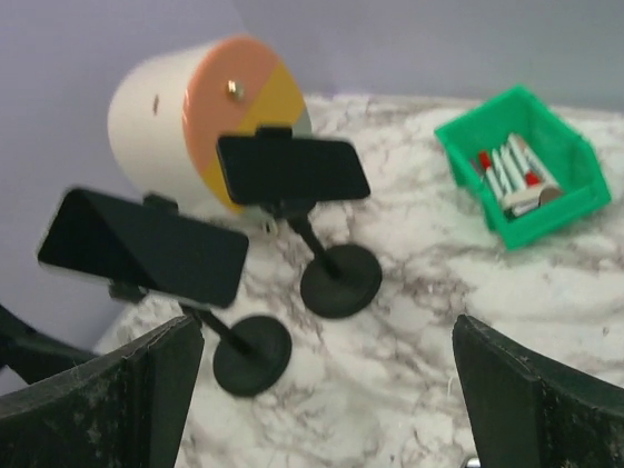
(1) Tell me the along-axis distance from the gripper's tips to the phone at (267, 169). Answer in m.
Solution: About 0.233 meters
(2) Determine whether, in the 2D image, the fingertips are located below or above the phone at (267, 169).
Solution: Below
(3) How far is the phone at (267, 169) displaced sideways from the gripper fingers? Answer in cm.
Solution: 5.8 centimeters to the left
